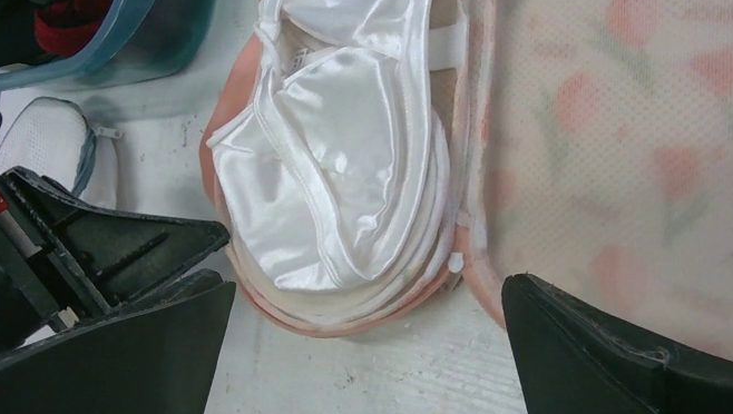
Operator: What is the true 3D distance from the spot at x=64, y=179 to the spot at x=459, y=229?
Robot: Close to 14.4 inches.
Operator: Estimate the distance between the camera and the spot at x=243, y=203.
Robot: The camera is 11.5 inches from the spot at x=243, y=203.
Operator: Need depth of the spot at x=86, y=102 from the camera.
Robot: The camera is 19.9 inches from the spot at x=86, y=102.
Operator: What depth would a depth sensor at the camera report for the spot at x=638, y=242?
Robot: Around 8.1 inches.
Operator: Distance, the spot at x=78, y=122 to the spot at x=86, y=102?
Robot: Best guess: 3.4 inches.
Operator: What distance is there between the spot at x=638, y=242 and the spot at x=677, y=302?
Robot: It's about 1.1 inches.
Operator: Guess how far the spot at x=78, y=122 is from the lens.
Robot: Close to 17.1 inches.
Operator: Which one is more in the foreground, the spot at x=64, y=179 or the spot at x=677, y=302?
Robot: The spot at x=677, y=302 is the nearer one.
